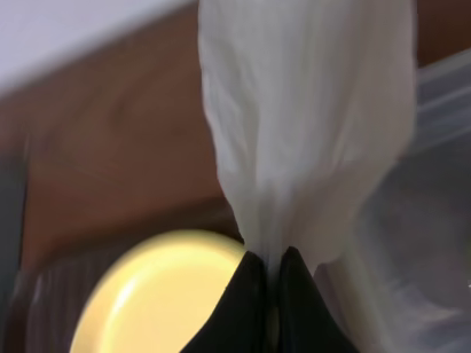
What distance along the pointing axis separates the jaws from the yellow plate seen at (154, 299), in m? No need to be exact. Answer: about 0.14 m
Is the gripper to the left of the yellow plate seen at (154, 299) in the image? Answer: no
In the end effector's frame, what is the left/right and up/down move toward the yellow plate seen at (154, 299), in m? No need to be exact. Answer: left 0.09 m, down 0.16 m
